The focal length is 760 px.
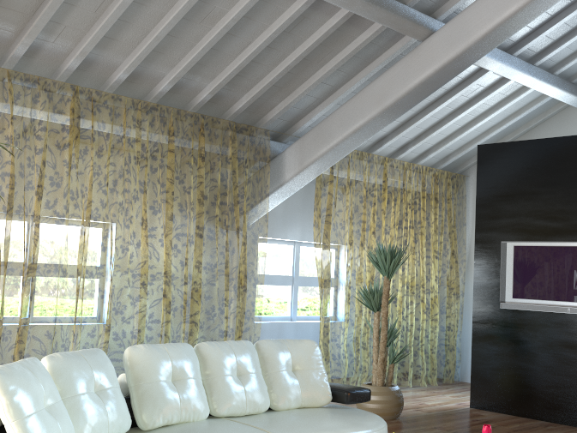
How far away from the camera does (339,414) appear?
178 inches

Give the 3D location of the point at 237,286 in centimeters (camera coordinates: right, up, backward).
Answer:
(-76, -103, -1116)

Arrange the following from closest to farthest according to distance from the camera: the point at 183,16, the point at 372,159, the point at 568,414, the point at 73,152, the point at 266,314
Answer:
the point at 183,16, the point at 568,414, the point at 266,314, the point at 73,152, the point at 372,159

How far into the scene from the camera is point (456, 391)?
8595mm

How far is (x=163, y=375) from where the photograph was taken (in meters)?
3.95

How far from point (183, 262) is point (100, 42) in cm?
616

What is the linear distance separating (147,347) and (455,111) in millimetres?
5287

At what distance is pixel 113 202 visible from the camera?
1059 cm

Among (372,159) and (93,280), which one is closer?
(93,280)

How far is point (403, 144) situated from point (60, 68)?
13.9ft

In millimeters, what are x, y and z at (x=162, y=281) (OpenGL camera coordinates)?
(-1860, -961, -11164)

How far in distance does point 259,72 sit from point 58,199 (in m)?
5.13

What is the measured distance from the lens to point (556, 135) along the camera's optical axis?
8897 millimetres

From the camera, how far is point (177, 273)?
11.4m

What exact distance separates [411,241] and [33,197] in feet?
40.5

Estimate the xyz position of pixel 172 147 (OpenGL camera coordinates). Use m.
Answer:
(-2.46, 1.47, -16.07)

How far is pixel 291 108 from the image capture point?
7239 mm

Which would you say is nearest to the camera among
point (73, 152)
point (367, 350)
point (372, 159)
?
point (73, 152)

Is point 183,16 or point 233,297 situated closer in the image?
point 183,16

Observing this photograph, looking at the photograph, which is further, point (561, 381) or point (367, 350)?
point (367, 350)

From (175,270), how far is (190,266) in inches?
14.3

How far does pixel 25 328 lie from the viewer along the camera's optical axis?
12941 mm

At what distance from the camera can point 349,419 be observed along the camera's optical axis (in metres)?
4.41
